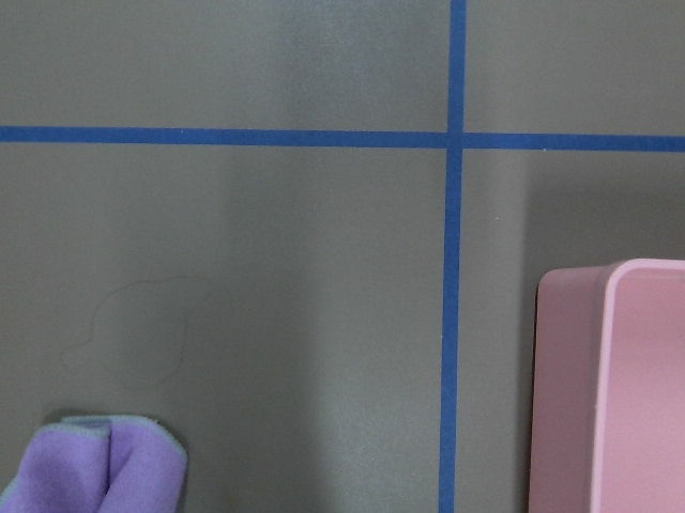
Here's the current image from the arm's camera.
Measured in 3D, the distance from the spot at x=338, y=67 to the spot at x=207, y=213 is 12 cm.
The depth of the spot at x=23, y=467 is 29 cm.
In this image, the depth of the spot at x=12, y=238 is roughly 32 cm.
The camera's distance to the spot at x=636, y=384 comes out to 31 cm.
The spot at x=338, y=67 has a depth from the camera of 31 cm.
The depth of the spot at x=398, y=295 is 31 cm.
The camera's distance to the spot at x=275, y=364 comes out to 31 cm.
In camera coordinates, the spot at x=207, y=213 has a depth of 31 cm.
